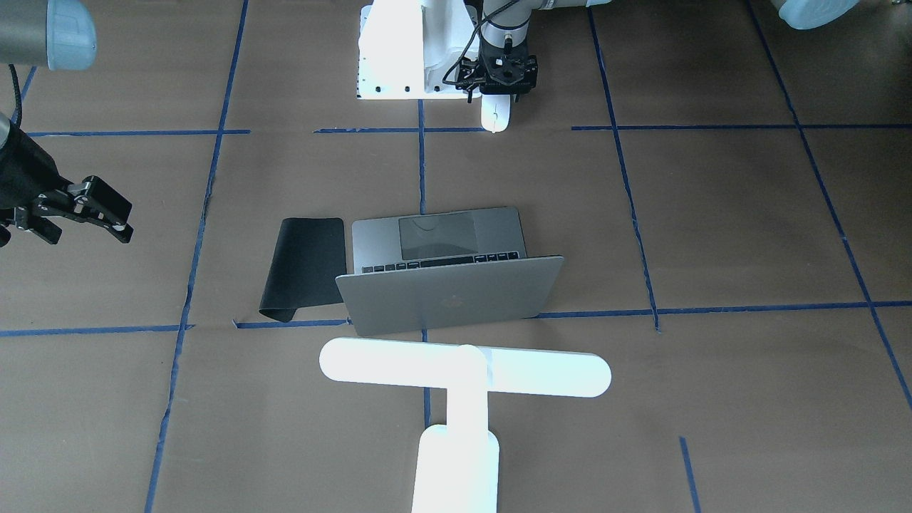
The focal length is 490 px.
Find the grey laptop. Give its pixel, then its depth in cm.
(443, 272), 65.3 cm
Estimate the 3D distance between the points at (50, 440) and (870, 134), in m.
1.623
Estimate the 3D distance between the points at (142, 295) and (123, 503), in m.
0.321
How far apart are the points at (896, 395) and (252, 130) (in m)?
1.241
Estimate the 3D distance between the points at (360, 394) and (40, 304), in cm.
55.4
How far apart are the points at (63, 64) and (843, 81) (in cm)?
143.5
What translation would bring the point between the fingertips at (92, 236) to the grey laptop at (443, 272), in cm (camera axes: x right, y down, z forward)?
43.2, 4.6, 4.6
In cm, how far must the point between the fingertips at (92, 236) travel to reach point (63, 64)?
19.8
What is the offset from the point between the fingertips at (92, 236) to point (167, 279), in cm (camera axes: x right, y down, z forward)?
-4.8, 6.3, 23.9
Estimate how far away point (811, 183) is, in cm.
98.6
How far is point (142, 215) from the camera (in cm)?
88.9
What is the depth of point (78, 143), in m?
0.949
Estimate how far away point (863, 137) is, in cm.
104.7
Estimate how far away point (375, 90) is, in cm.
101.4
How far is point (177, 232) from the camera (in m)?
0.883
